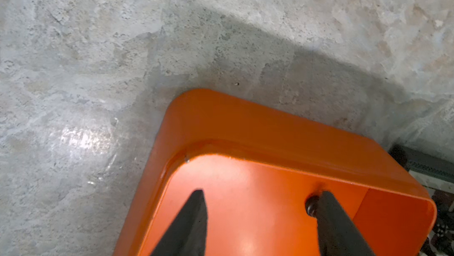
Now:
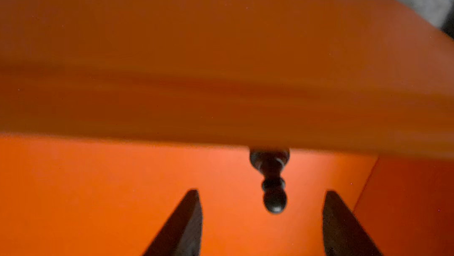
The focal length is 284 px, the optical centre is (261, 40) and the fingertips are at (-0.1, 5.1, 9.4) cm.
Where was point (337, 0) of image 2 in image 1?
[354, 137]
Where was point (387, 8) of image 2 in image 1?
[370, 142]
